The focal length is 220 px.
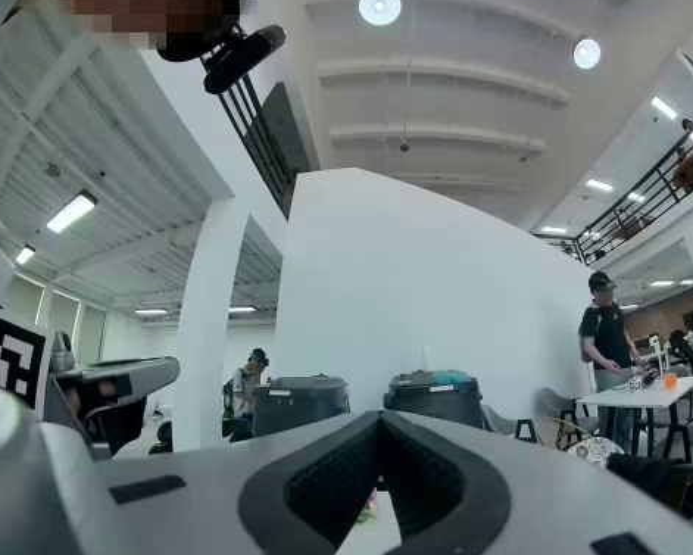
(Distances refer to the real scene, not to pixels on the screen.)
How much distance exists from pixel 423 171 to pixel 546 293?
182.47 inches

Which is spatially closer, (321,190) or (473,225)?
(473,225)

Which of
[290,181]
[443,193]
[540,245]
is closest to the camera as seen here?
[540,245]

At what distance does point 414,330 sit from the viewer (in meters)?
1.924

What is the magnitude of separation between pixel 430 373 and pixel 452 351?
2.336 ft

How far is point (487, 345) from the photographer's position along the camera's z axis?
1.763 meters

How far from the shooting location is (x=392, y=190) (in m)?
2.641

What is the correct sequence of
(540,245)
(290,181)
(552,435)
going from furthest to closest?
(290,181), (540,245), (552,435)

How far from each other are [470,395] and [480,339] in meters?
0.964

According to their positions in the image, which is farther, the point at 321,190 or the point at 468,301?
the point at 321,190

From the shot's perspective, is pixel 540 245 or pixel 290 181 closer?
pixel 540 245

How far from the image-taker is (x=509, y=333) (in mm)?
1771

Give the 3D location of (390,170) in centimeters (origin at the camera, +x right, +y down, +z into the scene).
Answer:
(108.4, -282.3, 550.2)

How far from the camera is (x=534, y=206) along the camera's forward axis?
494.6 centimetres

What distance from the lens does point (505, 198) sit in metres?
5.625

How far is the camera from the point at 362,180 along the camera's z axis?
277.2 cm

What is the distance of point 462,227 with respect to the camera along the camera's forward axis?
91.03 inches

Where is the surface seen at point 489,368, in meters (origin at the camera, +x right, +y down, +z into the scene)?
(1.296, 0.828, 1.675)

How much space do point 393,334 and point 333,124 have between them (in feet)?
16.157

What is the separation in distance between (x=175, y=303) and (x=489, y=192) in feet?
26.955

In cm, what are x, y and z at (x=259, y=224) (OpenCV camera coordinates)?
(-78.5, -48.1, 198.2)

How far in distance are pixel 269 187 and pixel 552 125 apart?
630.1 cm

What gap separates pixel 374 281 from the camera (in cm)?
216.5
